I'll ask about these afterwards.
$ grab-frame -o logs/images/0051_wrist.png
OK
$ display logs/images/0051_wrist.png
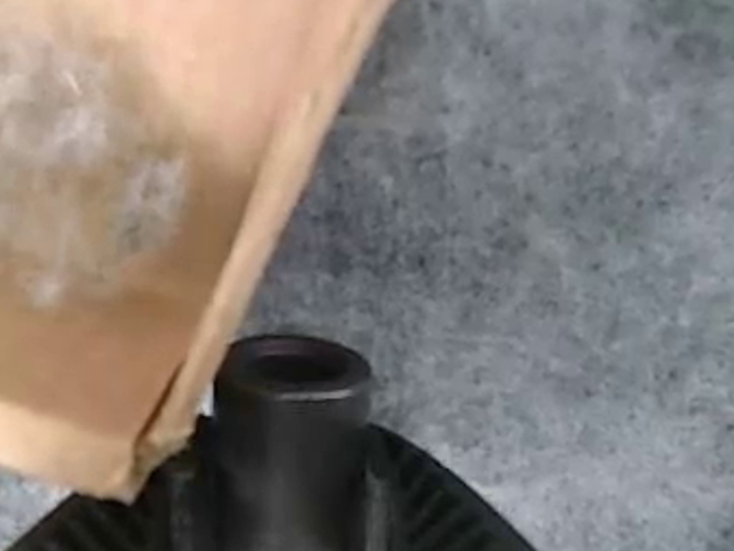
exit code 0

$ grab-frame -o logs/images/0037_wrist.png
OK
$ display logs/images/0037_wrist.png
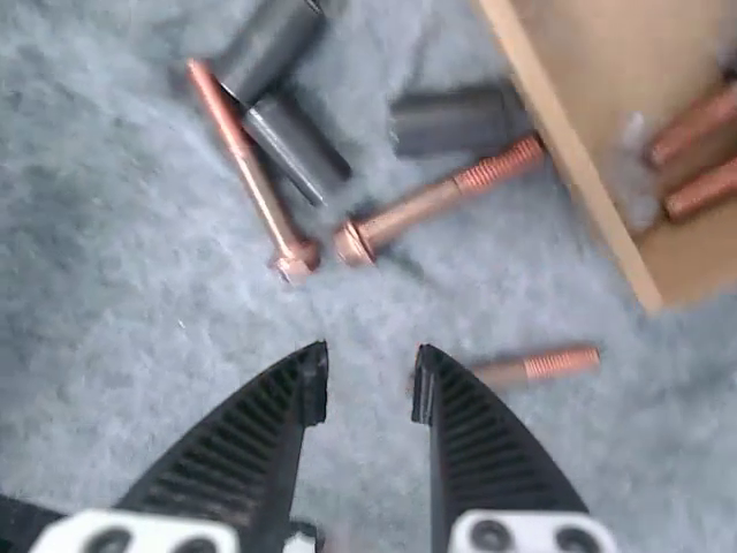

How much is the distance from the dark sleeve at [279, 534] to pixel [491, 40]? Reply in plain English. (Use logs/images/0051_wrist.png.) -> 2.6 inches
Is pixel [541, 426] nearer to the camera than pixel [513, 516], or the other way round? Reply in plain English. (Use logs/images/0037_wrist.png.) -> It's pixel [513, 516].
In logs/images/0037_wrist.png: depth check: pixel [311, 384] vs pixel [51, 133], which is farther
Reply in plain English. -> The more distant is pixel [51, 133].
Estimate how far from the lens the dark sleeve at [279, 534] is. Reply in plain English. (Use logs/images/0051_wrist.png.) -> Somewhere near 4.4 inches.
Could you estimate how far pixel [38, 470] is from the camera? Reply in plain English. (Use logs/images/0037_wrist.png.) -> 9.2 inches from the camera.
